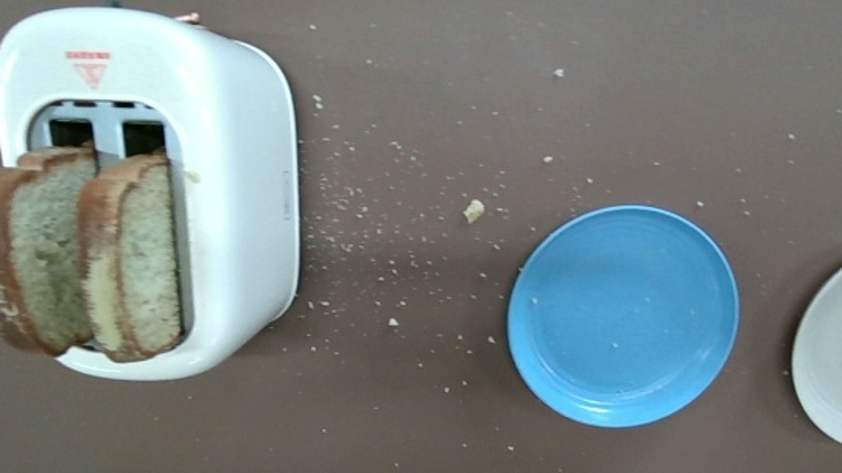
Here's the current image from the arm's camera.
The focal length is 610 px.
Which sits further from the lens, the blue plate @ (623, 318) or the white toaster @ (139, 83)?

the blue plate

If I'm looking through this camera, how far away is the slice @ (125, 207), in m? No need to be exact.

0.30 meters

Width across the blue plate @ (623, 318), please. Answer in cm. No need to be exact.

20 centimeters

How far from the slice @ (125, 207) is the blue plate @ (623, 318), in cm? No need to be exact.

39 centimeters

